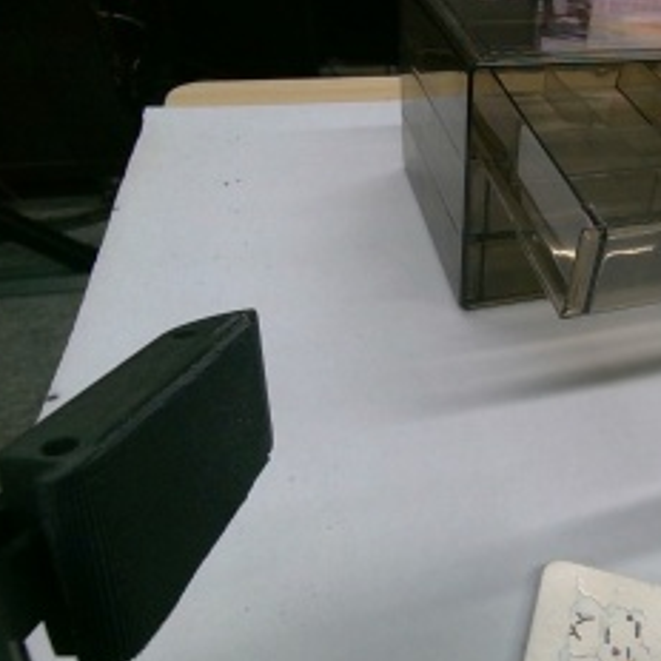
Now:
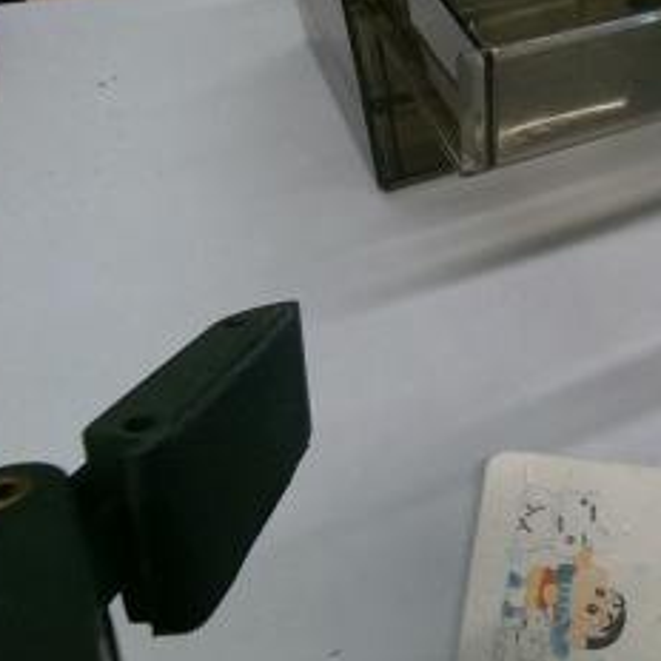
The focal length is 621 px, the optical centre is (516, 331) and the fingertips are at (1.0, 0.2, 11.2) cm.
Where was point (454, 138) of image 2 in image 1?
[556, 285]
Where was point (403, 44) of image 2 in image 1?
[514, 199]
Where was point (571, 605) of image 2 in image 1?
out of view
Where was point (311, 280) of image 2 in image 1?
[394, 381]
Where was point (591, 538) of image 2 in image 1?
[635, 653]
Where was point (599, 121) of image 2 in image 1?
out of view
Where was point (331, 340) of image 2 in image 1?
[407, 437]
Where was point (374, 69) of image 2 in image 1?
[478, 211]
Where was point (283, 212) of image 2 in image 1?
[373, 316]
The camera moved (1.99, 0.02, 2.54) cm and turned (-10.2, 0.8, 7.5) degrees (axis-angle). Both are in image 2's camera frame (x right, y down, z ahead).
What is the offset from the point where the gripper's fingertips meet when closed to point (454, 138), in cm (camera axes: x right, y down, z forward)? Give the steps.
Match in image 1: (556, 285)
Lens distortion: small
Corrected for the turn = (556, 285) rotated by (10.2, -0.8, -7.5) degrees = (534, 167)
Disparity in x = 534 − 454 = 80 px
Pixels from centre = 534 − 516 = 18 px
Depth = (focal length × move right − pixels from centre × move ahead) ÷ disparity = (621 × 1.99 − 18 × 2.54) ÷ 80 = (1235.79 − 45.72) ÷ 80 = 1190.07 ÷ 80 = 14.9 cm
Right of the camera = (x − centre x) × depth ÷ focal length = (454 − 516) × 14.9 ÷ 621 = -1.5 cm
Down from the camera = (y − centre y) × depth ÷ focal length = (138 − 331) × 14.9 ÷ 621 = -4.6 cm
From the fingertips = (right, down, depth) − fingertips = (-1.5, -4.6, 14.9) − (1.0, 0.2, 11.2) = (-2.5, -4.8, 3.7) cm
Between the fingers? no
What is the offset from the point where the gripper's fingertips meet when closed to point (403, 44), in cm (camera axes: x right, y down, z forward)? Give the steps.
Match in image 1: (514, 199)
Lens distortion: small
Corrected for the turn = (514, 199) rotated by (10.2, -0.8, -7.5) degrees = (479, 80)
Disparity in x = 479 − 403 = 76 px
Pixels from centre = 479 − 516 = -37 px
Depth = (focal length × move right − pixels from centre × move ahead) ÷ disparity = (621 × 1.99 − (-37) × 2.54) ÷ 76 = (1235.79 − (-93.98)) ÷ 76 = 1329.77 ÷ 76 = 17.5 cm
Right of the camera = (x − centre x) × depth ÷ focal length = (403 − 516) × 17.5 ÷ 621 = -3.2 cm
Down from the camera = (y − centre y) × depth ÷ focal length = (44 − 331) × 17.5 ÷ 621 = -8.1 cm
From the fingertips = (right, down, depth) − fingertips = (-3.2, -8.1, 17.5) − (1.0, 0.2, 11.2) = (-4.2, -8.3, 6.3) cm
Between the fingers? no
